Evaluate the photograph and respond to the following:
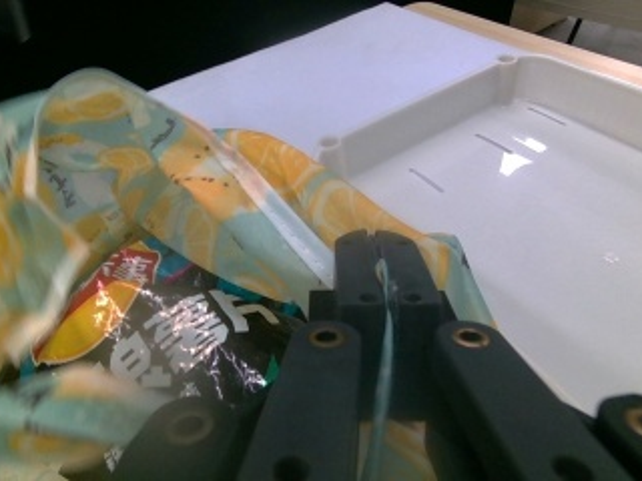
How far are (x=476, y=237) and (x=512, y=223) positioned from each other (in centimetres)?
2.5

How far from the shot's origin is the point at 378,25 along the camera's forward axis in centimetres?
51.1

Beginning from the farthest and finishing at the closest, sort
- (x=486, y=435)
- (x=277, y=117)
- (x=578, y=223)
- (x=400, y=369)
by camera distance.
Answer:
(x=277, y=117), (x=578, y=223), (x=400, y=369), (x=486, y=435)

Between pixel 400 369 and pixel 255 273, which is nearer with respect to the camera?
pixel 400 369

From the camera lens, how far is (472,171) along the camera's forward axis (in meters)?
0.296

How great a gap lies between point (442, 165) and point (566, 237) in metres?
0.097

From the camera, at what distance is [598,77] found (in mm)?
293

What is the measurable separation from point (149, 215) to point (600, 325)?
20.8cm

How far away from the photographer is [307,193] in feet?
0.483

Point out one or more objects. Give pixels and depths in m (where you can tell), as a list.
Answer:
- snack packet [157, 331]
- lemon-print bag [239, 181]: 0.148 m
- tray [610, 219]: 0.248 m

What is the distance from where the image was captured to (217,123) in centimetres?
40.6

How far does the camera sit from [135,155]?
0.166m

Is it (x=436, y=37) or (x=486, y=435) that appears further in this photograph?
(x=436, y=37)

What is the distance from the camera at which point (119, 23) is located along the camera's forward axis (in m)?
0.683

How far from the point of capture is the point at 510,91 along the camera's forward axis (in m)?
0.342

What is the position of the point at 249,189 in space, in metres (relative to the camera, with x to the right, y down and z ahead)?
(-0.023, -0.017, 0.145)

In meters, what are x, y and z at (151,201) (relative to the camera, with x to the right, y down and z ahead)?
(-0.063, -0.015, 0.163)

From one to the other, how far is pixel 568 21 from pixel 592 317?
6.691 ft
